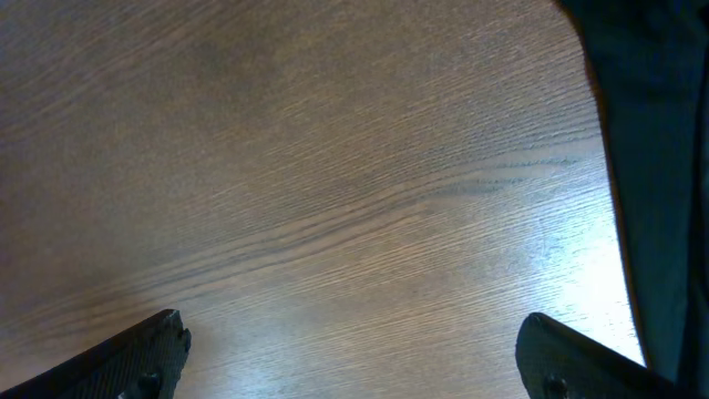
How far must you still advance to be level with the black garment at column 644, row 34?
14.6 centimeters
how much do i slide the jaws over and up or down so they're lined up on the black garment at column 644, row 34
Right: 16.1 centimeters / up: 7.1 centimeters
